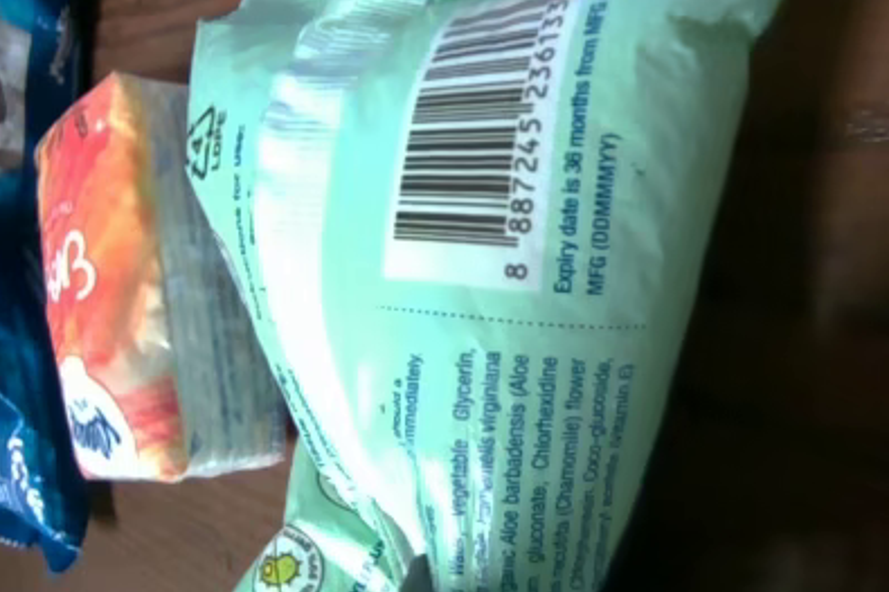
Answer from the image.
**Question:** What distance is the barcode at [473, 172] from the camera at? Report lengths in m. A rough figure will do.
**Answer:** Its depth is about 0.07 m.

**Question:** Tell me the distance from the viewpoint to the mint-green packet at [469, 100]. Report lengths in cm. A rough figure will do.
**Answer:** 7 cm from the camera.

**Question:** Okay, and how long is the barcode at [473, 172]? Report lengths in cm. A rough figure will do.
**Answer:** Roughly 3 cm at its longest.

